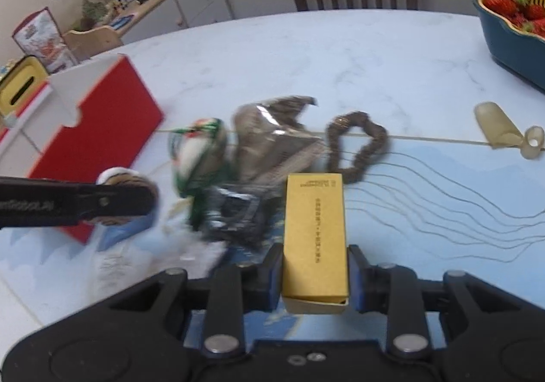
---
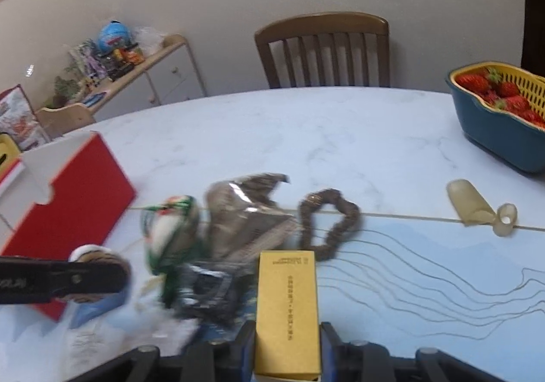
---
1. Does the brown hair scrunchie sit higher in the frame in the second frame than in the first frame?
no
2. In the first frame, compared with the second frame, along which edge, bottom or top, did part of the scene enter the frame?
bottom
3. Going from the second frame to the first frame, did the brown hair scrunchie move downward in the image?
no
